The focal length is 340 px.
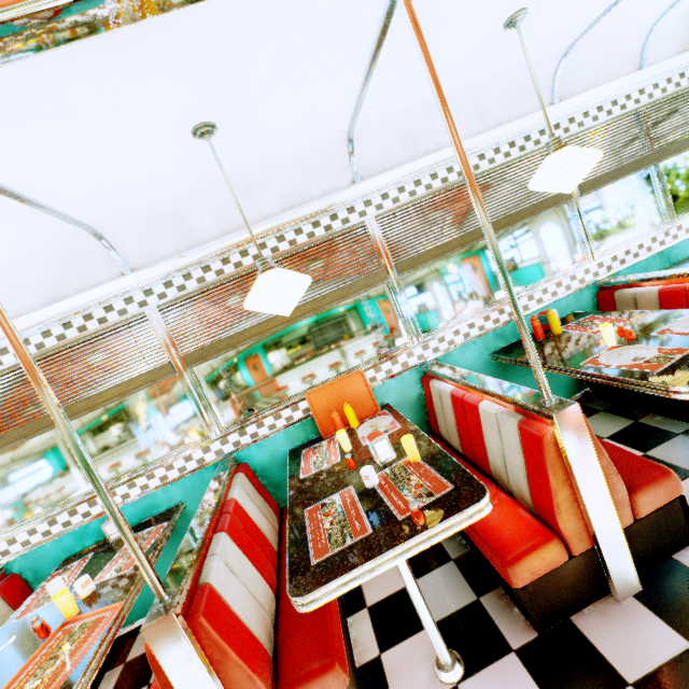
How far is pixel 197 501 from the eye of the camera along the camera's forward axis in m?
3.02

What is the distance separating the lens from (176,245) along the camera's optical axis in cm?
273

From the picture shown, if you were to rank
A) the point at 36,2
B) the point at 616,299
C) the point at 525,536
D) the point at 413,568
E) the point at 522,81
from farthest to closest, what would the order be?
the point at 616,299
the point at 522,81
the point at 413,568
the point at 525,536
the point at 36,2

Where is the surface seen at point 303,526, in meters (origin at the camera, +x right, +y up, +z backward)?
(-0.23, -1.01, -1.91)

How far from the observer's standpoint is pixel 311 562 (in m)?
1.62

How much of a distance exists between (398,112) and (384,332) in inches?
69.6

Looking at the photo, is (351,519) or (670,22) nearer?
(351,519)

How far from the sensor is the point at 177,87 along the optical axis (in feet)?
4.99

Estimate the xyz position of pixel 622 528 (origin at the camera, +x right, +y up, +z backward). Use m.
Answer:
(1.45, -0.95, -1.79)

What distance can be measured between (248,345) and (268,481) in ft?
4.09

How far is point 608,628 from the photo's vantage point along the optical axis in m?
1.68

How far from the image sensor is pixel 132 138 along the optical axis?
1.71m

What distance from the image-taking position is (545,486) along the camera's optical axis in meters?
1.75

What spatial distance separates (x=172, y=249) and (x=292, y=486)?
2037 mm

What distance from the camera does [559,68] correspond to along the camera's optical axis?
2973 mm

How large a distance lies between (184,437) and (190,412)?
0.22 meters

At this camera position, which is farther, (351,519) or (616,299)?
(616,299)

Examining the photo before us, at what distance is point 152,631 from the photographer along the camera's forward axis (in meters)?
1.40

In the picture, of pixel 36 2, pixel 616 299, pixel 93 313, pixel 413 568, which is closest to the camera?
pixel 36 2

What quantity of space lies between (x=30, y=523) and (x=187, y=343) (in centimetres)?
192

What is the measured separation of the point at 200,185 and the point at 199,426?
1.95 meters

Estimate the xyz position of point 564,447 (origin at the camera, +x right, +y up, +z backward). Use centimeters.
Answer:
(105, -49, -165)

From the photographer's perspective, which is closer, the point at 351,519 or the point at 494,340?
the point at 351,519
